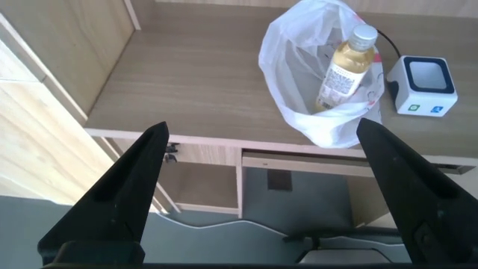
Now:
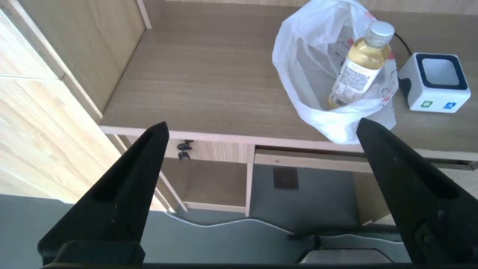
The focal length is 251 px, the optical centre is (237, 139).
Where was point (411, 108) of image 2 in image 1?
[399, 112]
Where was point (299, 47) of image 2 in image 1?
[288, 49]
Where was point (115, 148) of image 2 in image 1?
[102, 150]
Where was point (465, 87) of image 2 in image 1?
[452, 91]
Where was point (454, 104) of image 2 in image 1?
[441, 108]
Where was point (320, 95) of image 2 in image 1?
[307, 98]
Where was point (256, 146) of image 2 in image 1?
[243, 149]
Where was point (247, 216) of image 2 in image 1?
[240, 217]
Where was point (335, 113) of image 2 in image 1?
[320, 117]
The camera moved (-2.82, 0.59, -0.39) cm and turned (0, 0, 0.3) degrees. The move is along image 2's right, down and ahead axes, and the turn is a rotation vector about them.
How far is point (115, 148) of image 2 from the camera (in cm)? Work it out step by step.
Match in image 1: (102, 150)
Lens distortion: small
Without the rotation = (102, 150) rotated by (0, 0, -0.3) degrees = (102, 151)
Disparity in x = 102 − 115 = -13 px
Pixels from centre = 102 − 237 = -135 px
Depth = (focal length × move right − pixels from centre × move ahead) / disparity = (251 × (-2.82) − (-135) × (-0.39)) / (-13) = (-707.82 − 52.65) / (-13) = -760.47 / (-13) = 58.5 cm
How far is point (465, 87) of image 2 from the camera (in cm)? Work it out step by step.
Match in image 1: (452, 91)
Lens distortion: small
Without the rotation = (452, 91) rotated by (0, 0, -0.3) degrees = (452, 90)
Disparity in x = 452 − 465 = -13 px
Pixels from centre = 452 − 237 = 215 px
Depth = (focal length × move right − pixels from centre × move ahead) / disparity = (251 × (-2.82) − 215 × (-0.39)) / (-13) = (-707.82 − (-83.85)) / (-13) = -623.97 / (-13) = 48.0 cm
